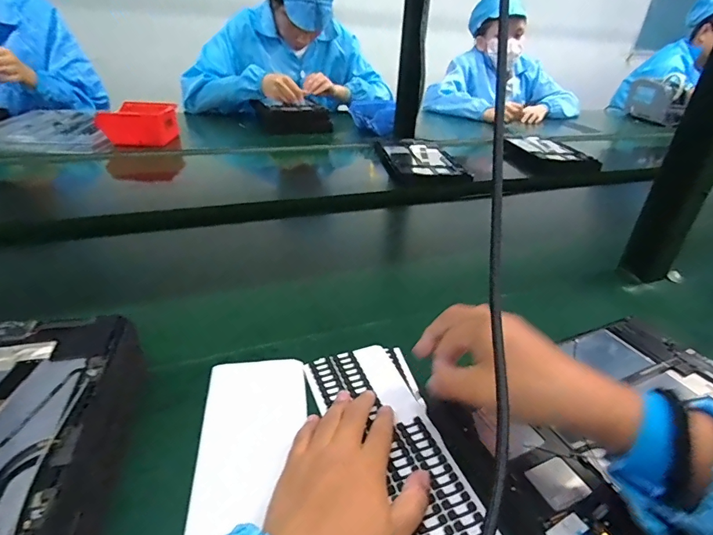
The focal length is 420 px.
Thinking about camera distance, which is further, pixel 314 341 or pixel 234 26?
pixel 234 26

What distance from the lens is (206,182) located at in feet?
4.027

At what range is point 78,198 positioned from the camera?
3.623 feet

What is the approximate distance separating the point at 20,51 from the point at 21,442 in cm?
122.2

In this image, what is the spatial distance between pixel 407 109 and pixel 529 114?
0.532m

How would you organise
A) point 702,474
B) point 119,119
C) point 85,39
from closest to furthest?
point 702,474 → point 119,119 → point 85,39

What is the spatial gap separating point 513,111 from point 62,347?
1229 millimetres

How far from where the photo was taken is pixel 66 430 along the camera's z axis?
0.239m

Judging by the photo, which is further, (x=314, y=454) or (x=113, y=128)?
(x=113, y=128)

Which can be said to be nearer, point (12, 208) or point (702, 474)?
point (702, 474)

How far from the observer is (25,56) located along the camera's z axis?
1.082 m

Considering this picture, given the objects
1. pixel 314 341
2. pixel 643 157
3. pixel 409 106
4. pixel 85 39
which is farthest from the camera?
pixel 85 39

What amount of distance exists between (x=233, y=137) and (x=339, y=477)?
3.696 ft

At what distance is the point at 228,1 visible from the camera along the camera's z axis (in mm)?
1884

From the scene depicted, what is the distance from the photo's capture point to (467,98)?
133.7cm

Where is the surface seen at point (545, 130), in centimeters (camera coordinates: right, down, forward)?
(59.7, -42.8, 131.0)

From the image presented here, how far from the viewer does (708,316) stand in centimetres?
45.5

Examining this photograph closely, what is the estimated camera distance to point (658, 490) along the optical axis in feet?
0.667

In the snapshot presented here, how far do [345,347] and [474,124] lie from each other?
1168 millimetres

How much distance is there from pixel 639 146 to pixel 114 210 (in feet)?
4.942

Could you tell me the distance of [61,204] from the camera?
43.01 inches

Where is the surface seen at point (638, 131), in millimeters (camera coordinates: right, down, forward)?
(937, -448, 1365)

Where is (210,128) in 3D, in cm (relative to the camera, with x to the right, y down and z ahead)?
(-39.7, -38.1, 118.9)
